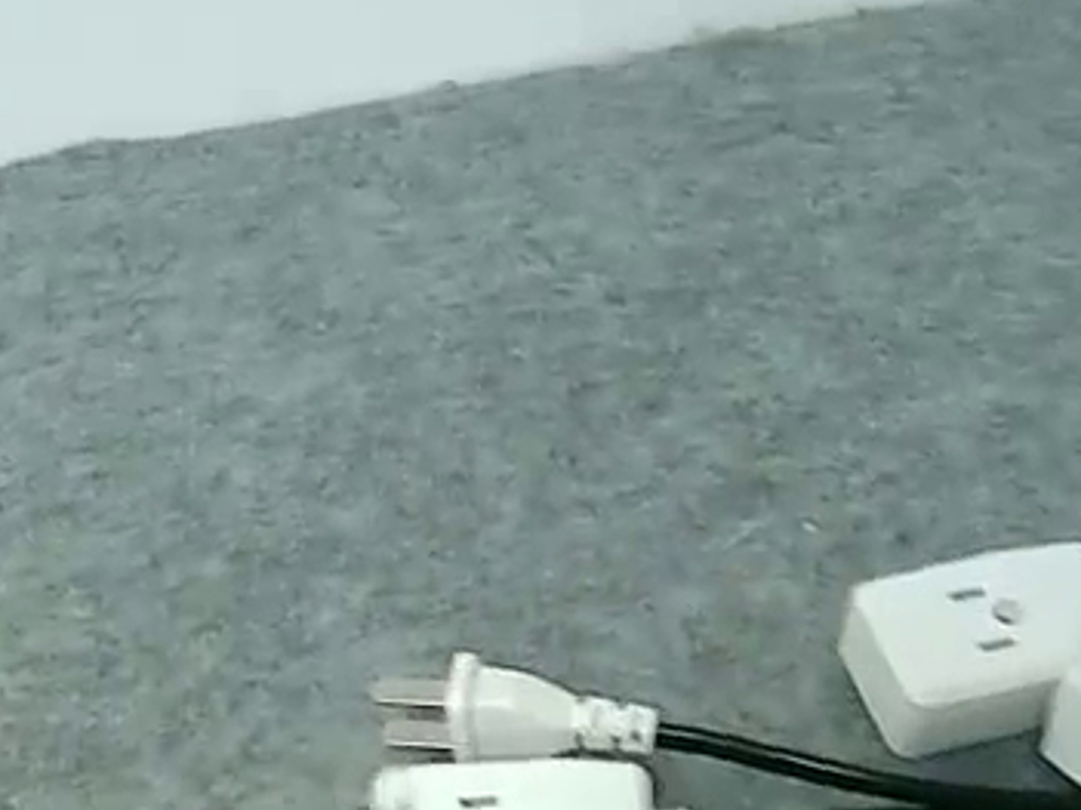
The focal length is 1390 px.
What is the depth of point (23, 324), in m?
0.359
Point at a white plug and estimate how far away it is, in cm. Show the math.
Location: (956, 651)
Opposite edges: (986, 556), (1026, 730)
Span in pixels = sqrt((1026 - 986)^2 + (730 - 556)^2) = 179 px
True span: about 3.2 cm
Distance from the camera = focal length * true span / span in pixels = 1390 * 3.2 / 179 = 24.8 cm
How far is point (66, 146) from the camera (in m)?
0.401
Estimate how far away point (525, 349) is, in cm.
33.1
